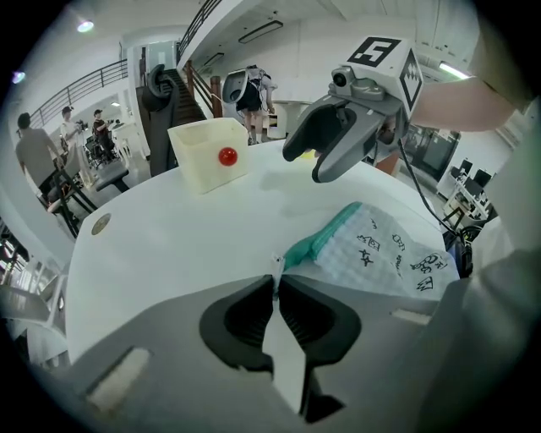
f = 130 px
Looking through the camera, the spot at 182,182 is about 23.3 centimeters away.
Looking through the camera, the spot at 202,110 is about 259.6 centimeters away.
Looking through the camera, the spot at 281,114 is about 207.4 centimeters away.
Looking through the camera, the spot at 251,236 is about 15.2 centimeters away.
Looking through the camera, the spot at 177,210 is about 17.5 centimeters away.
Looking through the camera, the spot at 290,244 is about 14.6 centimeters away.
